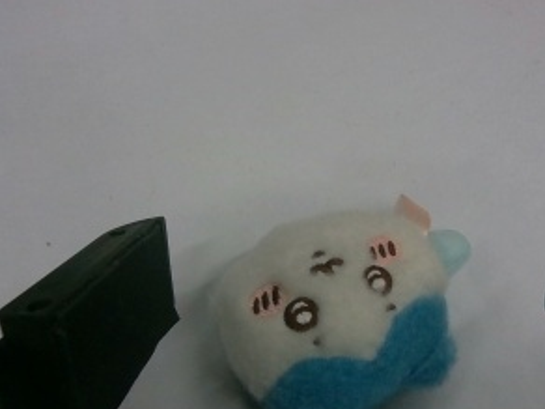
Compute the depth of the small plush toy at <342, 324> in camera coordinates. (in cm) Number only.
9.7
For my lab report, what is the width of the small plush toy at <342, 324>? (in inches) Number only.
2.0
